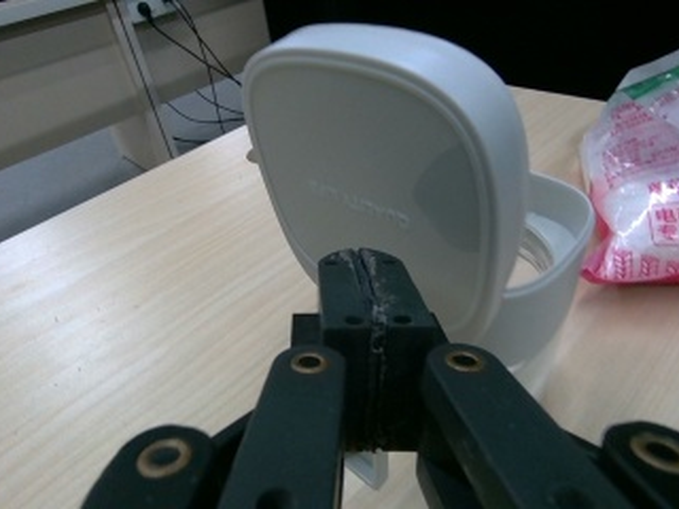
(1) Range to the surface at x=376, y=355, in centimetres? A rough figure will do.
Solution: 8 centimetres
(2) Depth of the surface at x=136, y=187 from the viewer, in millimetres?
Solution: 436 millimetres
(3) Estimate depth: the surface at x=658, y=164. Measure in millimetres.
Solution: 268 millimetres
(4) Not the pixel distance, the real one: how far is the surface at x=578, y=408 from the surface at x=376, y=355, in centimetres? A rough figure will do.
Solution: 18 centimetres
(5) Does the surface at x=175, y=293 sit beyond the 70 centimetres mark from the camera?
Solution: no
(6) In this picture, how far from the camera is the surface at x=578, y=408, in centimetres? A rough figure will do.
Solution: 22 centimetres
